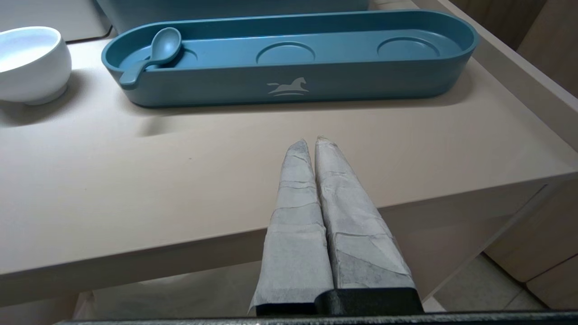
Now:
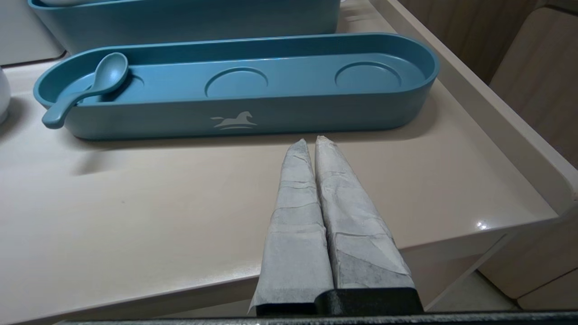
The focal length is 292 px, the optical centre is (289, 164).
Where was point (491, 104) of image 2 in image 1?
[526, 72]
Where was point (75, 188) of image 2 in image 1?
[143, 147]
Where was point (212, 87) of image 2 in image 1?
[261, 59]
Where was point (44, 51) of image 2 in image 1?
[92, 30]
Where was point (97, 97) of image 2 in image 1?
[156, 66]
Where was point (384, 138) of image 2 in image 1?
[424, 105]
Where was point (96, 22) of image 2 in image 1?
[148, 0]
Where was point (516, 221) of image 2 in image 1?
[553, 173]
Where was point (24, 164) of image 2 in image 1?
[91, 128]
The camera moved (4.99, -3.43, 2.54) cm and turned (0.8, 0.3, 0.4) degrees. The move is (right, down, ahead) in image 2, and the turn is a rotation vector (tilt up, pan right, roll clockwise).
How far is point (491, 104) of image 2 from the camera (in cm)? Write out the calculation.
In image 1: (526, 72)
Lens distortion: small
Corrected for the turn = (526, 72) rotated by (-0.8, -0.3, -0.4) degrees = (522, 75)
Disparity in x = 522 - 491 = 31 px
Pixels from centre = 522 - 289 = 233 px
Depth = (focal length * move right - pixels from centre * move ahead) / disparity = (292 * 4.99 - 233 * 2.54) / 31 = (1457.08 - 591.82) / 31 = 865.26 / 31 = 27.9 cm
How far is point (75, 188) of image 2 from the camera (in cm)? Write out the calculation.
In image 1: (143, 147)
Lens distortion: small
Corrected for the turn = (143, 147) rotated by (-0.8, -0.3, -0.4) degrees = (141, 152)
Disparity in x = 141 - 75 = 66 px
Pixels from centre = 141 - 289 = -148 px
Depth = (focal length * move right - pixels from centre * move ahead) / disparity = (292 * 4.99 - (-148) * 2.54) / 66 = (1457.08 - (-375.92)) / 66 = 1833 / 66 = 27.8 cm
